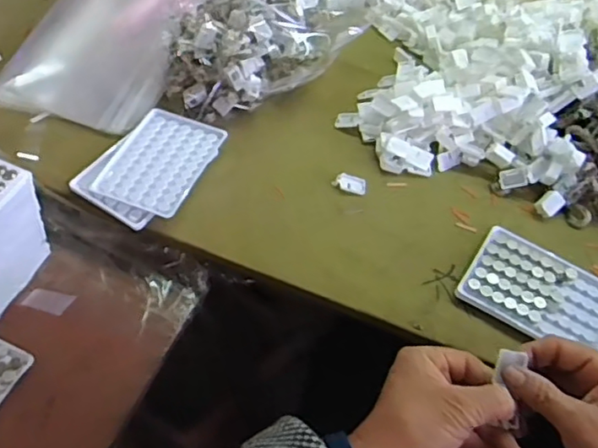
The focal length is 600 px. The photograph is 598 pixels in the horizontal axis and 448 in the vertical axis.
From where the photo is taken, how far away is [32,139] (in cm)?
62.6

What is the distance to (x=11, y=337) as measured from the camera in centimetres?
54.6

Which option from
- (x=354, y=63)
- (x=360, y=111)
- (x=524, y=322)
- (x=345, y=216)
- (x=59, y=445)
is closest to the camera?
(x=59, y=445)

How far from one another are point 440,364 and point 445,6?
0.538 meters

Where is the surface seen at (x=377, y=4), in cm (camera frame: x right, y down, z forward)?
(10.6, -29.5, 80.0)

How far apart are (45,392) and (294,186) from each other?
0.306 m

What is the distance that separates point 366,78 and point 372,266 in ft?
0.880

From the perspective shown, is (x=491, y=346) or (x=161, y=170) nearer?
(x=491, y=346)

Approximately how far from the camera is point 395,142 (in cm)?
63.3

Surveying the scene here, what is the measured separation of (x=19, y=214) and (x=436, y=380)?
0.391 m

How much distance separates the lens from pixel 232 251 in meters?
0.566

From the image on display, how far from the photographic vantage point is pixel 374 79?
2.383 feet

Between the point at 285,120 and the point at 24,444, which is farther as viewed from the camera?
the point at 285,120

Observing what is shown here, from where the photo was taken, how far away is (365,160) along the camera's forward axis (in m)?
0.650

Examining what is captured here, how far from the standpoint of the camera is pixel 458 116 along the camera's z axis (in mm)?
647

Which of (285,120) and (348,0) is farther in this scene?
(348,0)

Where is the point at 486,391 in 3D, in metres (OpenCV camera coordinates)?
(0.122, 0.109, 0.393)

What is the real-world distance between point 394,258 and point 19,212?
1.171 ft

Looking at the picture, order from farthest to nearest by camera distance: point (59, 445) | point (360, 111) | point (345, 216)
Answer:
point (360, 111) > point (345, 216) > point (59, 445)

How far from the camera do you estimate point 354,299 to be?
55.2cm

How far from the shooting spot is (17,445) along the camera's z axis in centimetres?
48.2

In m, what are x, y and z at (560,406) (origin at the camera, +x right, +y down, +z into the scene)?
(0.168, 0.117, 0.391)

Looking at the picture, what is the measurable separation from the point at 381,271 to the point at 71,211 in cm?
32.2
